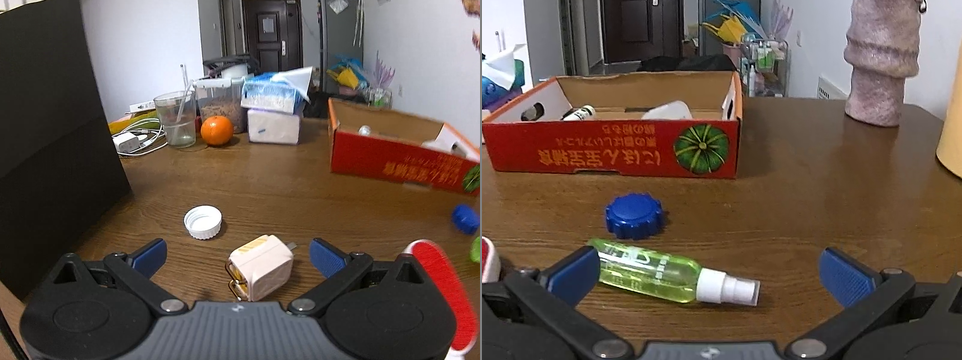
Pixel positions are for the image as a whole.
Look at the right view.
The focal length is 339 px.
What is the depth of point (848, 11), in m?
1.121
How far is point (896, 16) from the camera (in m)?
0.425
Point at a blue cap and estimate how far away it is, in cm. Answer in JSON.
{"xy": [634, 216], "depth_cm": 28.6}
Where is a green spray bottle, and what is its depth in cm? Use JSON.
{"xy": [660, 271], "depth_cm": 21.6}
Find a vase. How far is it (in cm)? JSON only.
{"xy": [883, 56], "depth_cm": 46.2}
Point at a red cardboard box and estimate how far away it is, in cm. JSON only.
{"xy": [615, 156], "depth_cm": 36.4}
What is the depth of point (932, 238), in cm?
27.4
